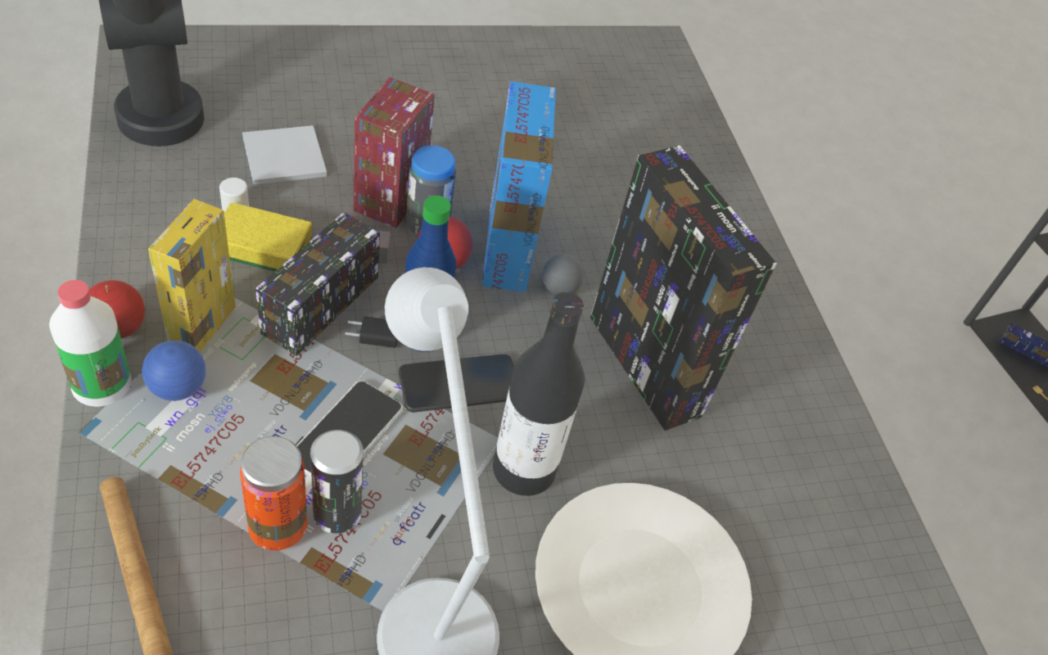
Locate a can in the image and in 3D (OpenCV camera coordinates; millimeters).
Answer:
[336, 481], at (-189, 155, 1019)

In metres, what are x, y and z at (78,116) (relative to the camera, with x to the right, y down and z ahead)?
(-1.167, -0.552, 2.638)

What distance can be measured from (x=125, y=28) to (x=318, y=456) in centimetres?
67.2

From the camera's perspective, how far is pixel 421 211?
1371mm

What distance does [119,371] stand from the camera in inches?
45.27

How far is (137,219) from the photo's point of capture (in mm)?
1360

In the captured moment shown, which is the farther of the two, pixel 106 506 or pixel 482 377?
pixel 482 377

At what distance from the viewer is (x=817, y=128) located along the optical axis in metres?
3.055

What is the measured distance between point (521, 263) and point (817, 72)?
7.408ft

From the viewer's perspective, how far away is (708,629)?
109.0 centimetres

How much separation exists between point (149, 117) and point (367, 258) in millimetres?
422

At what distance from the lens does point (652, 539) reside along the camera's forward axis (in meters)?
1.156

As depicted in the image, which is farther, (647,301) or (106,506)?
(647,301)

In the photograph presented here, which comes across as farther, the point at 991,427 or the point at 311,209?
the point at 991,427

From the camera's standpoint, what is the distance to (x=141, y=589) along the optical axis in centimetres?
101.5

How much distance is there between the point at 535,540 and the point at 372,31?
3.170ft

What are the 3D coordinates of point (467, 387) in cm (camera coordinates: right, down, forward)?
(-7.1, 7.5, 124.9)

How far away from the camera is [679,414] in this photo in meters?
1.243
